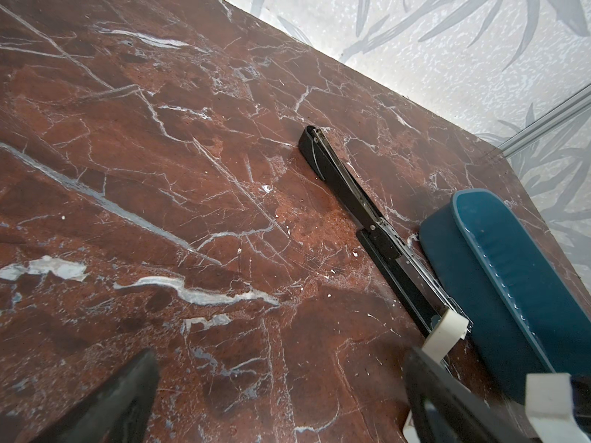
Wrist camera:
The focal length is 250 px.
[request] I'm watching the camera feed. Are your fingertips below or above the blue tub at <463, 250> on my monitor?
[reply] The fingertips appear below the blue tub at <463, 250> in the image.
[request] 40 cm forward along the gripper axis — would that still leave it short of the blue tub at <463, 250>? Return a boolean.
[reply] false
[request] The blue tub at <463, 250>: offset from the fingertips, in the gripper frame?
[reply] It's 0.215 m right, 0.069 m down and 0.177 m forward.
